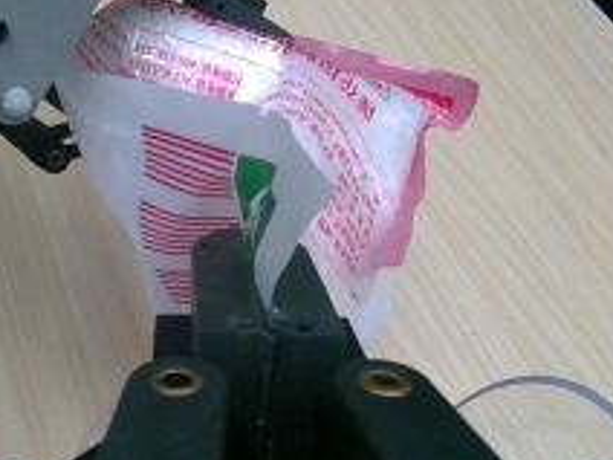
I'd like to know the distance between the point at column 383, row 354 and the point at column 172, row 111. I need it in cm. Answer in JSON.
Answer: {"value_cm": 23.1}
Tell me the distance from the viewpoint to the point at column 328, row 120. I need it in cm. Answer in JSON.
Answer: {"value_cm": 18.1}
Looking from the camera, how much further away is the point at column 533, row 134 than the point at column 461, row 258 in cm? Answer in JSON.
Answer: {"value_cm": 8.0}
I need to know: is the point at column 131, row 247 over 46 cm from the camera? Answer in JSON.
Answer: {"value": false}
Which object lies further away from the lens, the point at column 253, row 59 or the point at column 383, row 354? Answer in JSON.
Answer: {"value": "point at column 383, row 354"}
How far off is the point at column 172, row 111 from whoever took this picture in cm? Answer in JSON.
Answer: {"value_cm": 12.0}
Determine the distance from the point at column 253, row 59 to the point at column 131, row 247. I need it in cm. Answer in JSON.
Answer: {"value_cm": 15.4}
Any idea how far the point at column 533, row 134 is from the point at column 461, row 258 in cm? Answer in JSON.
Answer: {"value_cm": 13.0}
